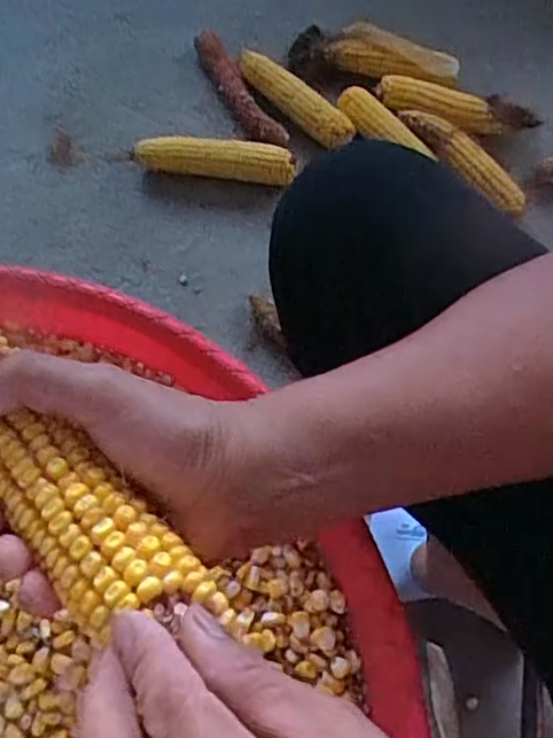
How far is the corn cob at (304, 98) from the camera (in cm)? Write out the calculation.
Edge pixels: (239, 54), (347, 143)
Physical size ≈ 18.3 cm
Size in pixels = √((347 - 239)² + (143 - 54)²) = 140 px
Focal length ≈ 690 px
Depth = focal length × physical size / size in pixels = 690 × 18.3 / 140 = 90.2 cm
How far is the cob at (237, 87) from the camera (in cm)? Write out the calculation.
Edge pixels: (200, 31), (283, 147)
Physical size ≈ 19.1 cm
Size in pixels = √((283 - 200)² + (147 - 31)²) = 143 px
Depth = focal length × physical size / size in pixels = 690 × 19.1 / 143 = 92.2 cm
